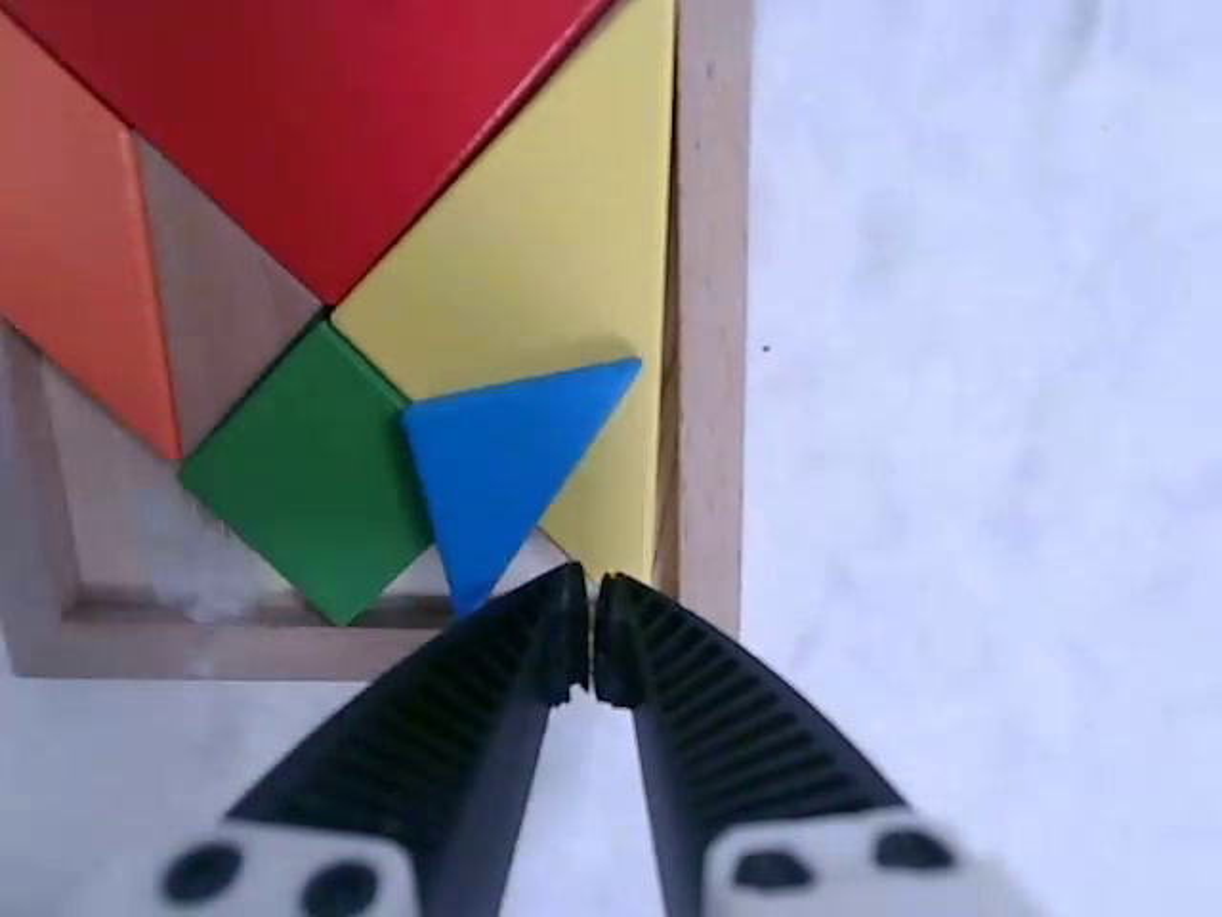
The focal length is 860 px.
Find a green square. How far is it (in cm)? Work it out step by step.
Pixel: (308, 472)
Edges: (248, 397), (416, 556)
Apparent span = √((416 − 248)² + (556 − 397)²) = 231 px
Real span ≈ 3.3 cm
Distance = focal length × real span / apparent span = 860 × 3.3 / 231 = 12.3 cm
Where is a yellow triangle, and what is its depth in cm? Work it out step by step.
Pixel: (531, 272)
Edges: (365, 277), (662, 289)
Apparent span = √((662 − 365)² + (289 − 277)²) = 297 px
Real span ≈ 4.1 cm
Distance = focal length × real span / apparent span = 860 × 4.1 / 297 = 11.9 cm
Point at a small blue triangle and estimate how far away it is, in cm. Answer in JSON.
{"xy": [499, 449], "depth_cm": 12.2}
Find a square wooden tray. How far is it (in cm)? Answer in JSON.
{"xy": [86, 612], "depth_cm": 14.1}
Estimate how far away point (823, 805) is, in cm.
8.3
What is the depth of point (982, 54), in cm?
11.5
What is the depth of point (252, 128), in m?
0.114
